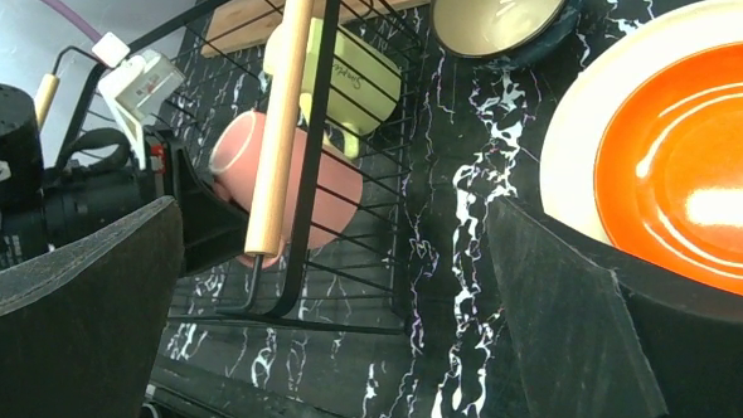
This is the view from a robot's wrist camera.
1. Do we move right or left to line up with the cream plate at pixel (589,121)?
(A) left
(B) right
(B)
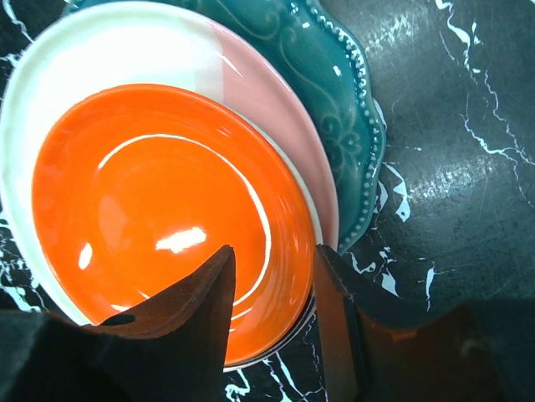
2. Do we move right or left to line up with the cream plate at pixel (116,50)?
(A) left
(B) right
(A)
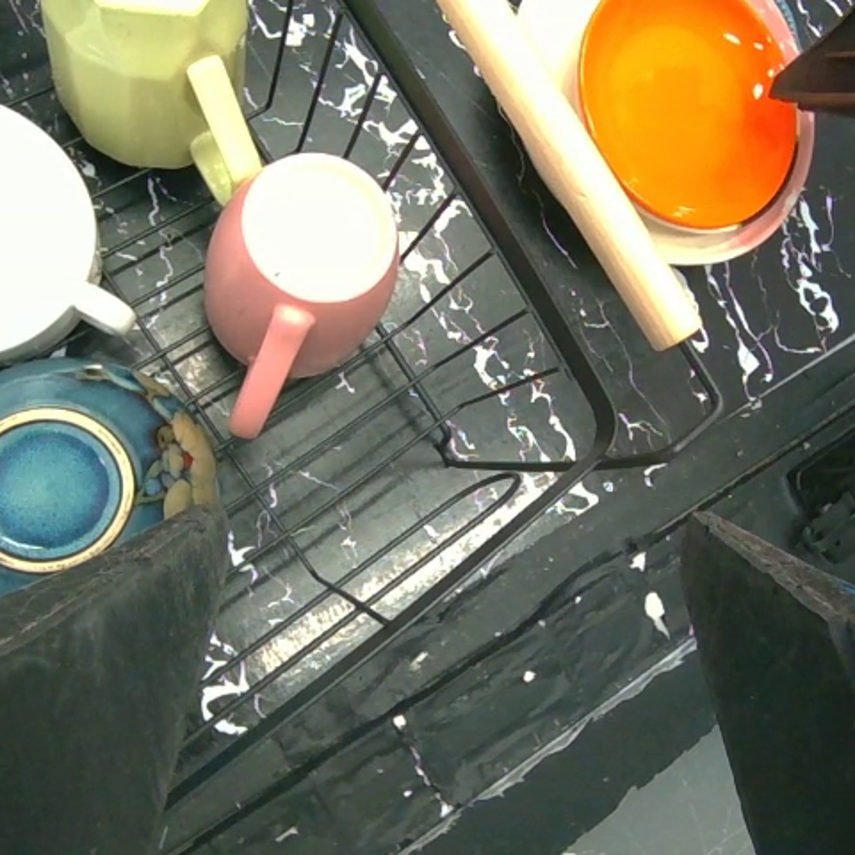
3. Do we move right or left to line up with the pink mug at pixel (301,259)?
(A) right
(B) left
(B)
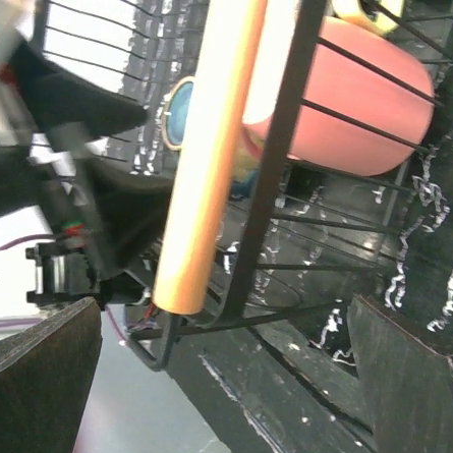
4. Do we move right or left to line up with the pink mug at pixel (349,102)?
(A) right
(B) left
(A)
